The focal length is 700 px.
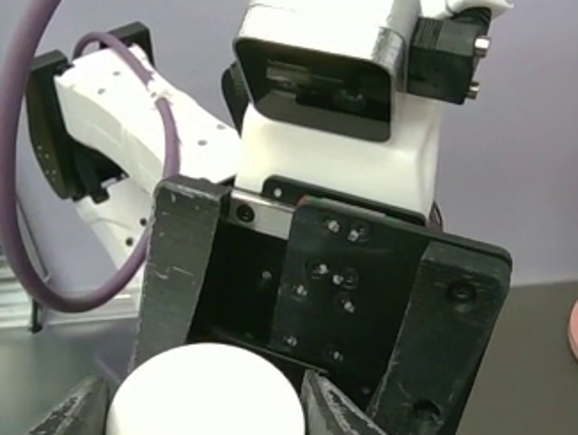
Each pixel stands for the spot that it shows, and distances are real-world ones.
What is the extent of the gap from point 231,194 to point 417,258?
0.188 ft

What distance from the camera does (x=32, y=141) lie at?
20.12 inches

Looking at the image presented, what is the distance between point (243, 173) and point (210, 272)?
3.5cm

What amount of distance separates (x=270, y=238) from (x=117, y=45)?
0.314 metres

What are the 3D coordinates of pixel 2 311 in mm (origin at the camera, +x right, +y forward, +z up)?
(-381, 889, -124)

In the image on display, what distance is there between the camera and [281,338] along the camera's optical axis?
21.0 centimetres

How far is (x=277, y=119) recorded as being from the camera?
0.684 ft

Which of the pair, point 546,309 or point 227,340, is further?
point 546,309

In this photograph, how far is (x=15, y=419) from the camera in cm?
74.1

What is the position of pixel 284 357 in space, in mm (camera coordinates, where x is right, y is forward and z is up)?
(-1, 210, -43)

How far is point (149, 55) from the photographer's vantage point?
1.681ft

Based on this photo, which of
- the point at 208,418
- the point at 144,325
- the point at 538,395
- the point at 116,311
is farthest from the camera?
the point at 116,311

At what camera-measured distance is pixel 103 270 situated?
2.904 feet

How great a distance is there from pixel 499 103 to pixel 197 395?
0.701 metres

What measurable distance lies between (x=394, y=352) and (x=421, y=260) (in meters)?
0.027

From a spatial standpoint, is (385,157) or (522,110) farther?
(522,110)

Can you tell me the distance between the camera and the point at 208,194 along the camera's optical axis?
0.194 meters

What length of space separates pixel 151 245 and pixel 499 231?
29.05 inches

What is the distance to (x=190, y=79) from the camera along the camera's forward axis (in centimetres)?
73.0

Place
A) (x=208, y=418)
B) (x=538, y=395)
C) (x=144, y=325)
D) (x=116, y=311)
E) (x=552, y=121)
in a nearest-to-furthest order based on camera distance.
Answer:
(x=208, y=418) → (x=144, y=325) → (x=538, y=395) → (x=552, y=121) → (x=116, y=311)

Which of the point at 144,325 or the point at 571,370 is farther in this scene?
the point at 571,370

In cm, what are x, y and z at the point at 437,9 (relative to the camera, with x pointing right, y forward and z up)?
(3.6, 18.3, 5.1)

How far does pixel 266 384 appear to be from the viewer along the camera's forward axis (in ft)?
0.448
